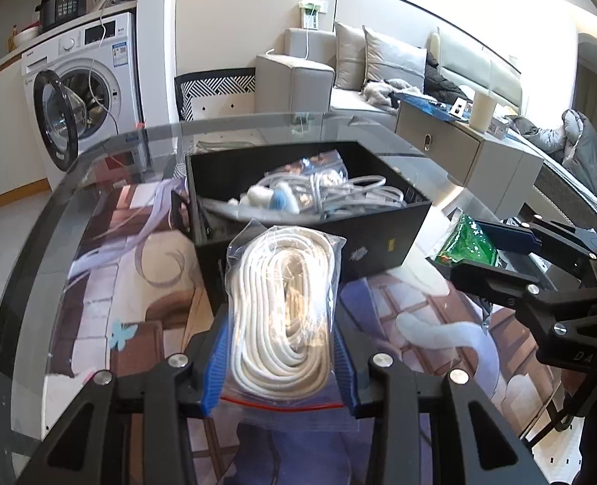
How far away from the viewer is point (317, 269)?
4.80 inches

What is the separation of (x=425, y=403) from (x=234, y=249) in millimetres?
108

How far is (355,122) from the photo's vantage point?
0.605 m

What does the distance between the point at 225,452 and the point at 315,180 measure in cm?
20.1

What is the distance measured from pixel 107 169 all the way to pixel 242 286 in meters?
0.381

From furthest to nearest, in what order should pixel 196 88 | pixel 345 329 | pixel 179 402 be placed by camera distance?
pixel 196 88 → pixel 345 329 → pixel 179 402

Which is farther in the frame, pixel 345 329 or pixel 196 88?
pixel 196 88

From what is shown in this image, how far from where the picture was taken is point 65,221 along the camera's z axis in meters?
0.236

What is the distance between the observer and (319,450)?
0.121 m

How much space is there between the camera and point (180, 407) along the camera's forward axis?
0.058 metres

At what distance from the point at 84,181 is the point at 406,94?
1103mm

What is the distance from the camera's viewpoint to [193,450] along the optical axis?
0.360 feet

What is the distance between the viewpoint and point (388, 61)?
1191mm

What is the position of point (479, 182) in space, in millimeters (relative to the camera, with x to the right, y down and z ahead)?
(619, -200, 722)

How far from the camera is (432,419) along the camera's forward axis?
0.065 m

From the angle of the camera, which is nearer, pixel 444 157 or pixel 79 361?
pixel 79 361

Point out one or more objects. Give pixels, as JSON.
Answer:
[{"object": "glass table", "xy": [69, 214]}]

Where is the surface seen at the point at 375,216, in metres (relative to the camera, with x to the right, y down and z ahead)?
(0.053, -0.018, 0.174)
